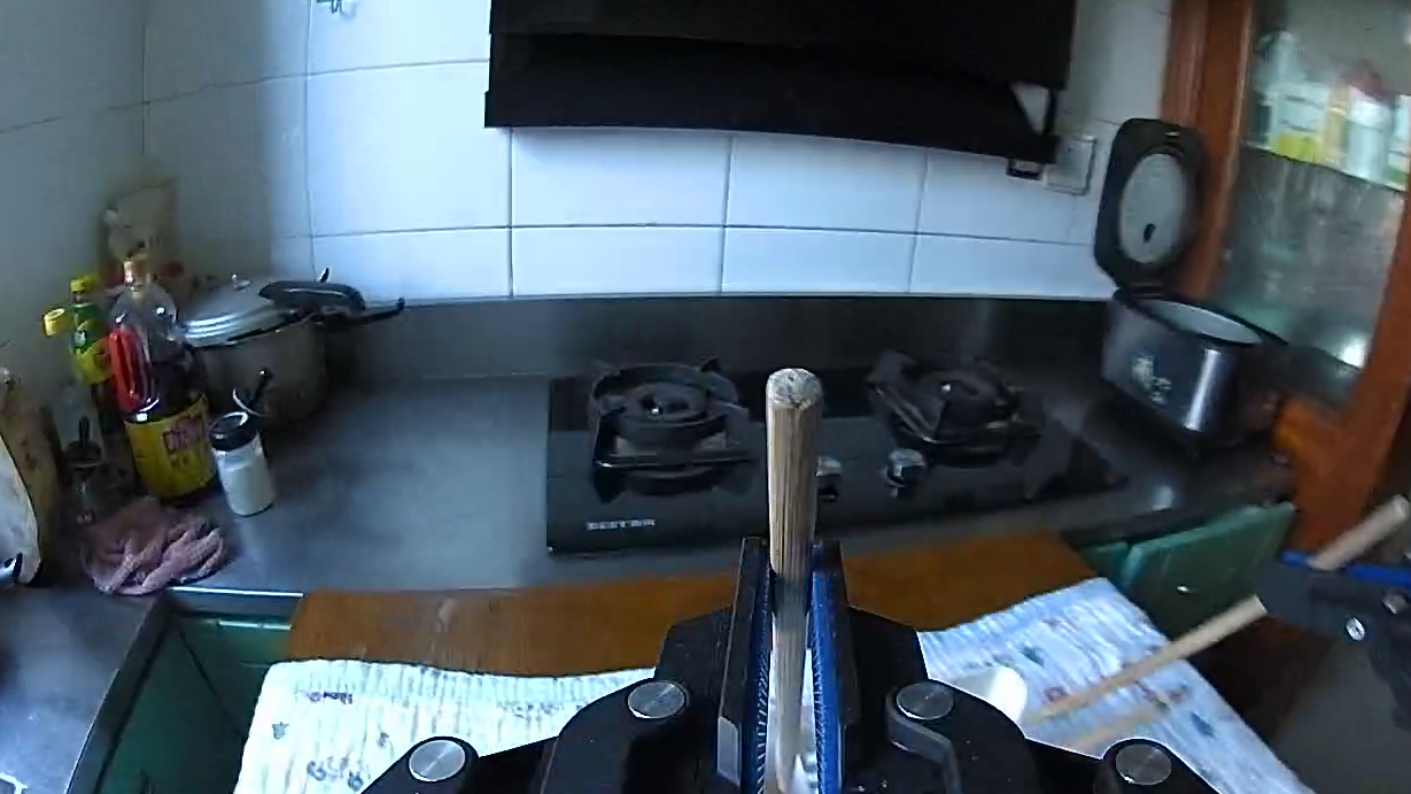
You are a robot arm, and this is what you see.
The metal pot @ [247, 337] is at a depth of 70.4 centimeters.
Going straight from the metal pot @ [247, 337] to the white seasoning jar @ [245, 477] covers 20.5 centimeters.
